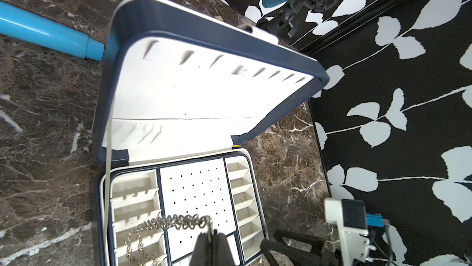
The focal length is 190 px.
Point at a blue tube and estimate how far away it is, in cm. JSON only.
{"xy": [47, 30], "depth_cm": 23.9}
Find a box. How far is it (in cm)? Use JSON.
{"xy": [200, 81], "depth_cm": 16.7}
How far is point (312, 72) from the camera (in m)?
0.21
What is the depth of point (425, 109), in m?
0.53
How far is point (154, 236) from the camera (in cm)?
21.3
